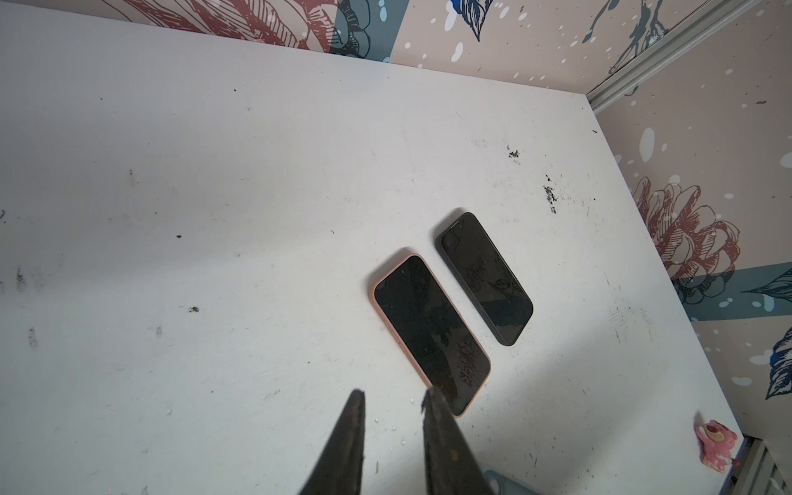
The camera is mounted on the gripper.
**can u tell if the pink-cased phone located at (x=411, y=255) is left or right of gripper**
Right.

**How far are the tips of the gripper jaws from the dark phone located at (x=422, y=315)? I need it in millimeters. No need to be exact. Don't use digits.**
One hundred ninety-four millimetres.

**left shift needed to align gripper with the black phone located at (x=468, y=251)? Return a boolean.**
False

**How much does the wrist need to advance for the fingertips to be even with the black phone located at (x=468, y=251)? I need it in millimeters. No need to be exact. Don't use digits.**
Two hundred thirty-five millimetres.

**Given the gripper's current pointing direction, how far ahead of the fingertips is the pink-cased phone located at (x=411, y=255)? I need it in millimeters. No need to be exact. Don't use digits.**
Two hundred millimetres.

